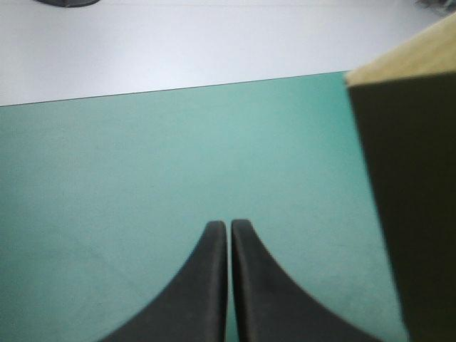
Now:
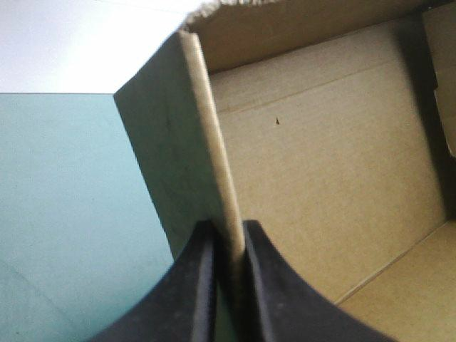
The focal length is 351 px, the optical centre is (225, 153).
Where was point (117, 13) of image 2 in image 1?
[163, 16]
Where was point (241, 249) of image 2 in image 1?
moved
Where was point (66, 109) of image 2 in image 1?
[129, 108]
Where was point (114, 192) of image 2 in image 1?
[177, 177]
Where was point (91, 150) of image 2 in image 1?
[154, 142]
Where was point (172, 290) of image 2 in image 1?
on the gripper
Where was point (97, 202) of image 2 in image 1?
[164, 187]
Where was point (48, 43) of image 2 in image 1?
[107, 51]
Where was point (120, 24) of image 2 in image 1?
[167, 26]
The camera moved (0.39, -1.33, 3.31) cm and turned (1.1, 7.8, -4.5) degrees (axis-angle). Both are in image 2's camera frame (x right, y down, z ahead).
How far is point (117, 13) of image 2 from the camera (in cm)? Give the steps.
Match in image 1: (163, 16)
Lens distortion: small
With the camera's turn undone = (163, 16) rotated by (-1.1, -7.8, 4.5) degrees = (124, 13)
Shift in x = 124 - 117 = 7 px, too small to triangulate
Depth by eye: about 69.4 cm
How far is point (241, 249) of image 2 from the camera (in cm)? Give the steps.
Match in image 1: it moved, so can't triangulate
Depth by eye: about 10.2 cm
